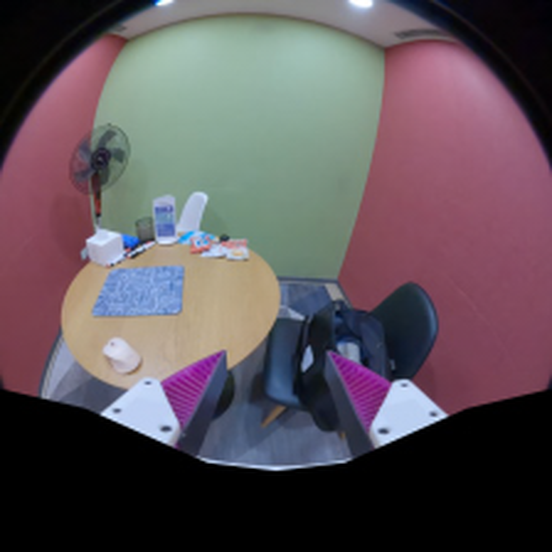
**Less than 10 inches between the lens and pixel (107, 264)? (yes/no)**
no

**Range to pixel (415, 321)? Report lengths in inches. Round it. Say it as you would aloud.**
twenty-six inches

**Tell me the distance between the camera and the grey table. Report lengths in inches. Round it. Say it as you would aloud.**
grey table not visible

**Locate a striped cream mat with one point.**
not in this picture

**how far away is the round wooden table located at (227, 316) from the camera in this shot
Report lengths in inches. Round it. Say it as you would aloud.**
twenty-two inches

